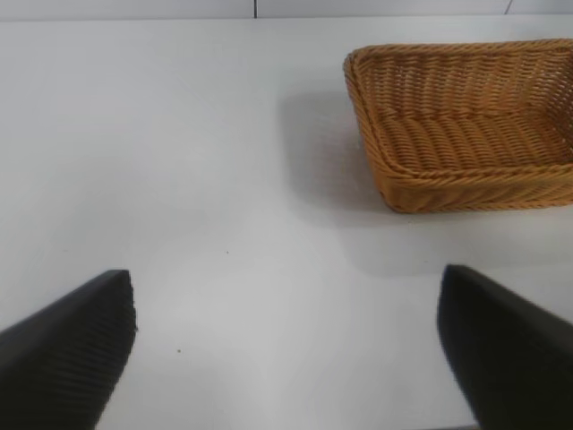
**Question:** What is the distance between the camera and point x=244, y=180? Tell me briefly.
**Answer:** 18.7 inches.

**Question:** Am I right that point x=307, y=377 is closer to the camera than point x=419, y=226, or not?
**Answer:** Yep.

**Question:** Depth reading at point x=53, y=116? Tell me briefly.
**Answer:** Roughly 20.4 inches from the viewpoint.

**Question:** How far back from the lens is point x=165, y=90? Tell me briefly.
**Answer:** 22.0 inches, roughly.

